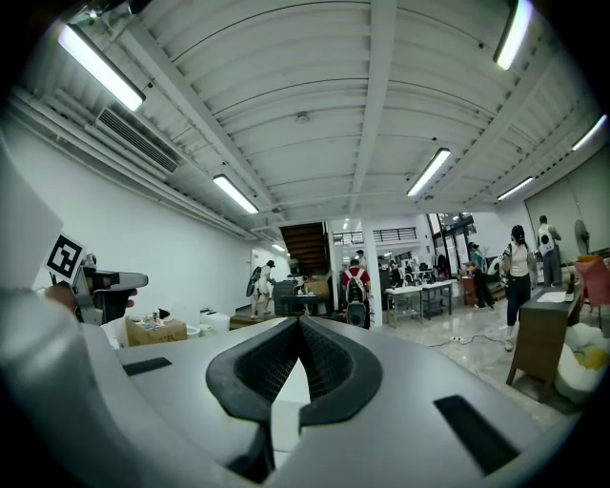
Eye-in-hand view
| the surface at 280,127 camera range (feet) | 4 |
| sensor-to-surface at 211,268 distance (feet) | 10 |
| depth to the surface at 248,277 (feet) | 15 |
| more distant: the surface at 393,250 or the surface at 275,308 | surface at 393,250 |
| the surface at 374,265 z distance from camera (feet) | 10 |
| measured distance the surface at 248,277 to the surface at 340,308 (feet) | 10 |
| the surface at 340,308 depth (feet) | 11 |
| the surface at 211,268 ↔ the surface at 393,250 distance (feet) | 19 |
